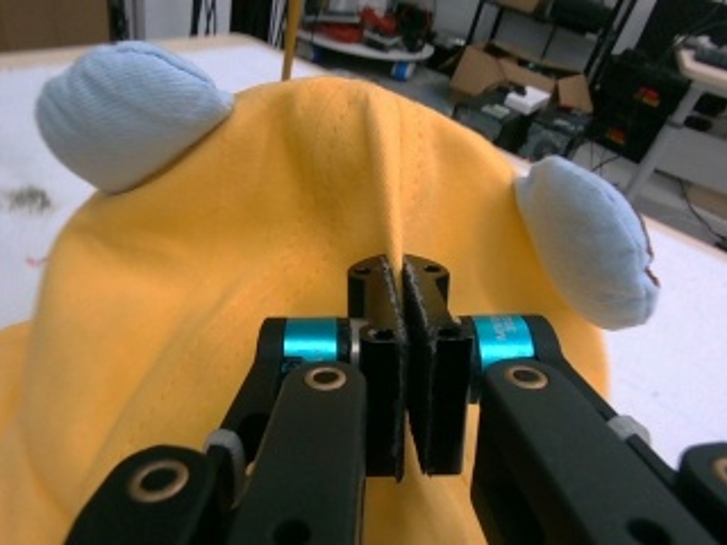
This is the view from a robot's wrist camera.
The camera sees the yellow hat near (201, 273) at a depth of 0.16 meters.
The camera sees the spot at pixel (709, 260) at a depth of 0.39 meters.
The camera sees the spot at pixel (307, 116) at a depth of 0.15 meters.
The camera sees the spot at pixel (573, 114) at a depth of 1.74 meters.
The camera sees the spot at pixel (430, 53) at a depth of 2.83 meters.
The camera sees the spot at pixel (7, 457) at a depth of 0.15 meters.
